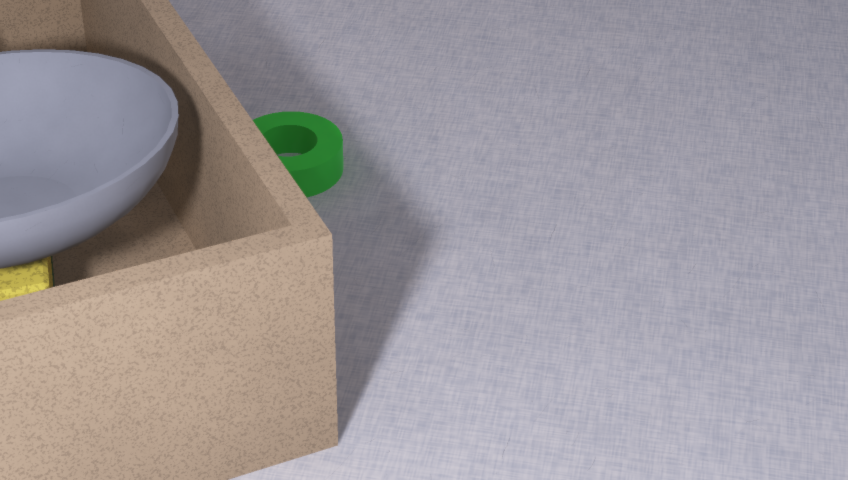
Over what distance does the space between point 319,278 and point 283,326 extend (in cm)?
2.6

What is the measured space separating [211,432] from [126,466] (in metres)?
0.039

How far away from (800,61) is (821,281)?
223 mm

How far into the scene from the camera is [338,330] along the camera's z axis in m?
0.816

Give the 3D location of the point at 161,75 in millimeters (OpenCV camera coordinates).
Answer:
(-133, -83, 836)

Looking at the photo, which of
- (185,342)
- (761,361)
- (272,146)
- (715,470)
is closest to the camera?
(185,342)

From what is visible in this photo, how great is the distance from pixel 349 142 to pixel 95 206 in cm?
28.3

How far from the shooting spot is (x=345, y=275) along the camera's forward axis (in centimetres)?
85.2

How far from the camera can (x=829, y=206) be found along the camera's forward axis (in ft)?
2.969

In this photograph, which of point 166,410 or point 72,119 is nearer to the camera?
point 166,410

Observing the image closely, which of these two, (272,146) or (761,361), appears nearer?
(761,361)

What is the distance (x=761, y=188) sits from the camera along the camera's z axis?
3.012 feet

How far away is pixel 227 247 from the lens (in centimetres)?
67.2

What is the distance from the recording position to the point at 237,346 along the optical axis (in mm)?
691

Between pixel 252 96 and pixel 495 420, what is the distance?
1.024ft

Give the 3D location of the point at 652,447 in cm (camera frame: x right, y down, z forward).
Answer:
(10.4, 9.5, 75.3)

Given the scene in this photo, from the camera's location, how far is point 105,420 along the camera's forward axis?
68.3 centimetres

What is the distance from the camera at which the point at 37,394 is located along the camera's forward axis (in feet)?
2.165

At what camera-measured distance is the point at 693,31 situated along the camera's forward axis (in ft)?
3.469

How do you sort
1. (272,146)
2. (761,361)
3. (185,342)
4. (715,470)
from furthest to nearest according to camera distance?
(272,146) > (761,361) > (715,470) > (185,342)

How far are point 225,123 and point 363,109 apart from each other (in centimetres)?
24.1

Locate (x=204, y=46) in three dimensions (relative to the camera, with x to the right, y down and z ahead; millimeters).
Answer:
(-138, -122, 1036)

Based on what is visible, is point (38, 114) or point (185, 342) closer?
point (185, 342)
